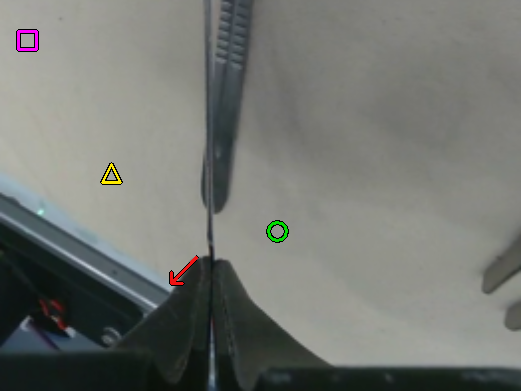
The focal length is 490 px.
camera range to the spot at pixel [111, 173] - 8.6 in.
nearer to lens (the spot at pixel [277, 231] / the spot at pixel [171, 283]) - The spot at pixel [277, 231].
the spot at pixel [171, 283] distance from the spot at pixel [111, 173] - 2.9 in.
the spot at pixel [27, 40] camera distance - 7.3 in.
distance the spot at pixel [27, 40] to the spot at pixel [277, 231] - 4.9 in.
